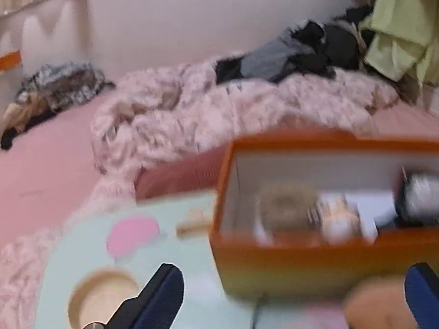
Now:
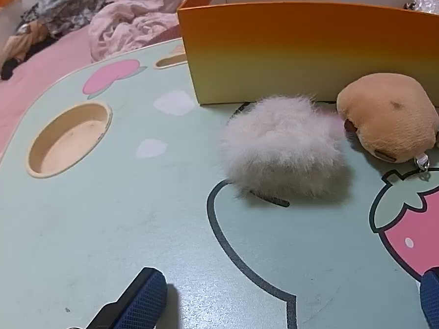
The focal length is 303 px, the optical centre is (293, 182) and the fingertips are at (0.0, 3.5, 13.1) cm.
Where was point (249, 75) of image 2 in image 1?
[268, 281]
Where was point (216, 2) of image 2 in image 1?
[232, 190]
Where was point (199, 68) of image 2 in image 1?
[227, 275]
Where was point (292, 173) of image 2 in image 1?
out of view
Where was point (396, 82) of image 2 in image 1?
[389, 300]
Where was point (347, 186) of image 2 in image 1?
out of view
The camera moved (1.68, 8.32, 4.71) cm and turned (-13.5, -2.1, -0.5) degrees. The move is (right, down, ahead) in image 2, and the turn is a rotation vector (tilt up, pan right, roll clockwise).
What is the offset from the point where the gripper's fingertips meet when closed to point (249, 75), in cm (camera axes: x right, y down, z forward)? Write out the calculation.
Match in image 1: (268, 281)
Lens distortion: too large to triangulate
Depth ≈ 16.4 cm
Right of the camera ≈ -2.5 cm
Down from the camera ≈ -6.1 cm
Offset = (right, down, depth) - fingertips = (-2.5, -6.1, 16.4) - (0.0, 3.5, 13.1) = (-2.5, -9.6, 3.3) cm
Is that point where the fingertips would close? no
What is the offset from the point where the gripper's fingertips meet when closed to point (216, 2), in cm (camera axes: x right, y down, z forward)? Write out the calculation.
Match in image 1: (232, 190)
Lens distortion: too large to triangulate
Depth ≈ 20.3 cm
Right of the camera ≈ -6.1 cm
Down from the camera ≈ -14.2 cm
Offset = (right, down, depth) - fingertips = (-6.1, -14.2, 20.3) - (0.0, 3.5, 13.1) = (-6.1, -17.7, 7.2) cm
Is that point where the fingertips would close? no
